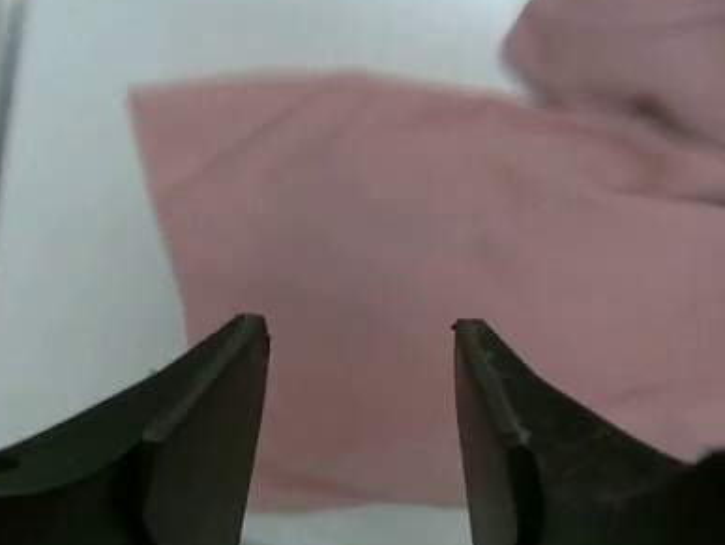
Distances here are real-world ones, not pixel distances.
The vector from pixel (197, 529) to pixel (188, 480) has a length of 9mm.
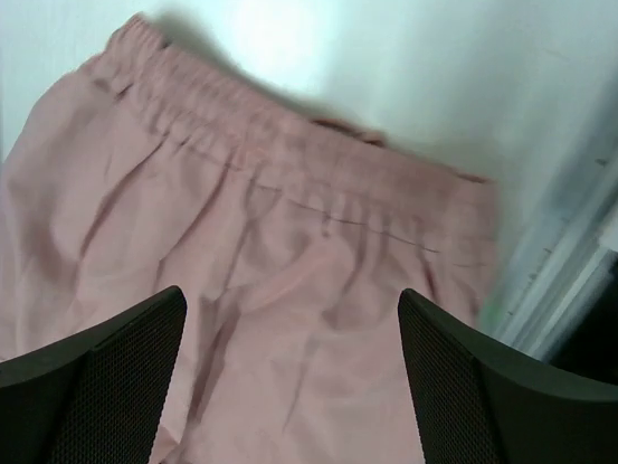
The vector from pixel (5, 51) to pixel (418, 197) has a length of 283mm.
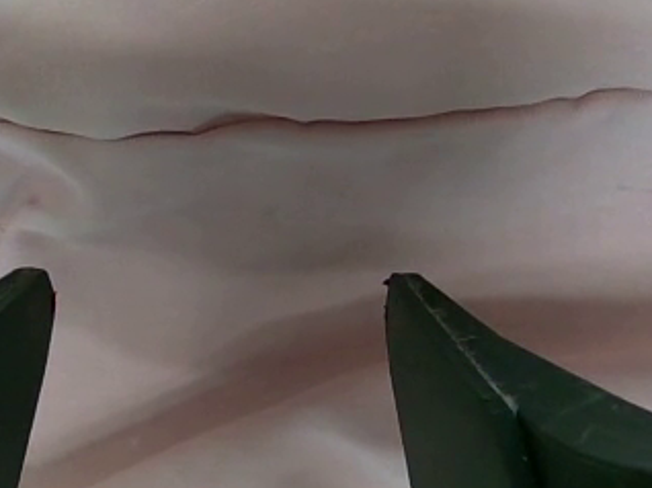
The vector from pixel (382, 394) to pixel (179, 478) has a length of 54mm.
